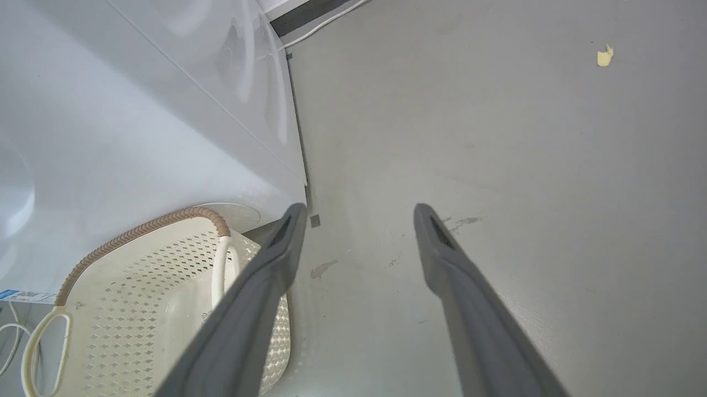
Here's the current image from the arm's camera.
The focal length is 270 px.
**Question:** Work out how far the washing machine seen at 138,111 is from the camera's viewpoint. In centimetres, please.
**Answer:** ~21.1 centimetres

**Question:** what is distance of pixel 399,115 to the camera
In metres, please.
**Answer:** ~0.468 metres

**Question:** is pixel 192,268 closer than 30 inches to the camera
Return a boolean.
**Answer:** true

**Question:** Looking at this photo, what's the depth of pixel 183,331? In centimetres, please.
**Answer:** ~42.0 centimetres

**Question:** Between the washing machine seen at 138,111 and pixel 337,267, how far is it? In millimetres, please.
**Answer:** ~291 millimetres

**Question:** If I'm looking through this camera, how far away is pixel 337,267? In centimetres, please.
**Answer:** ~39.2 centimetres

